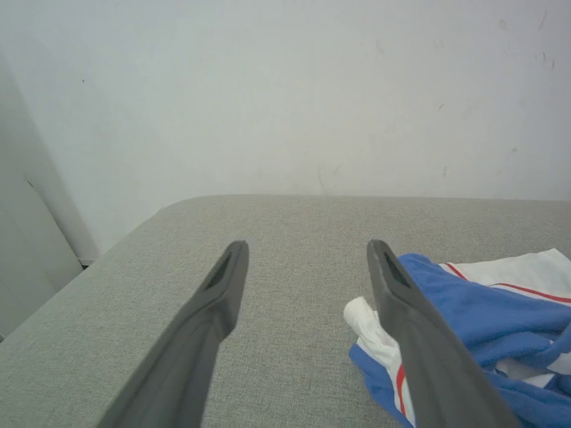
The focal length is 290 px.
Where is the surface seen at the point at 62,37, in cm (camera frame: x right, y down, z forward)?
(-47.5, -37.5, 63.5)

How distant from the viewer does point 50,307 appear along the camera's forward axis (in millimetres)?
365

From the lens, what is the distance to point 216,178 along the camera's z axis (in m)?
0.734

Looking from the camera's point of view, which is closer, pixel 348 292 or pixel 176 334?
pixel 176 334

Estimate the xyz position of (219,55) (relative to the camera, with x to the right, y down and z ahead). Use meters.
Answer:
(-0.130, -0.311, 0.577)

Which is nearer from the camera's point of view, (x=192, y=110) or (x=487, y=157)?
(x=487, y=157)

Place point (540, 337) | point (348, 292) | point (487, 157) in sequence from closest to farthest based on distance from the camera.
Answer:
point (540, 337) → point (348, 292) → point (487, 157)

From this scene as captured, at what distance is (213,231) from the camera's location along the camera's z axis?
0.429 meters

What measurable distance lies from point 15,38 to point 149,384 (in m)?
0.935

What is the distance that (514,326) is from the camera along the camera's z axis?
0.164 meters

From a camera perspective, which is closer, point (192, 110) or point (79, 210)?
point (192, 110)

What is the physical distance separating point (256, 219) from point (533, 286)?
339 mm

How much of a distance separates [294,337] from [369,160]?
0.458m

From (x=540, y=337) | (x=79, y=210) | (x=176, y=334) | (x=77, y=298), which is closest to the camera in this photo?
(x=176, y=334)

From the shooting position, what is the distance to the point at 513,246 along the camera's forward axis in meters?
0.295

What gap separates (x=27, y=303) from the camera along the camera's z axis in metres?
0.807

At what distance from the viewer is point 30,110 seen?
0.757m

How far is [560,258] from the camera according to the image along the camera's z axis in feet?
0.812

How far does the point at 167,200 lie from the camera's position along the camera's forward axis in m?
0.810

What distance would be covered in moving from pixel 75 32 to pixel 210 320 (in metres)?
0.798

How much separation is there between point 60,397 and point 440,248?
1.234 feet

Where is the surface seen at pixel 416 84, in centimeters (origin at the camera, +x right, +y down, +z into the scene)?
(24.1, -24.1, 51.1)

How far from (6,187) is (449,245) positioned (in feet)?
3.252
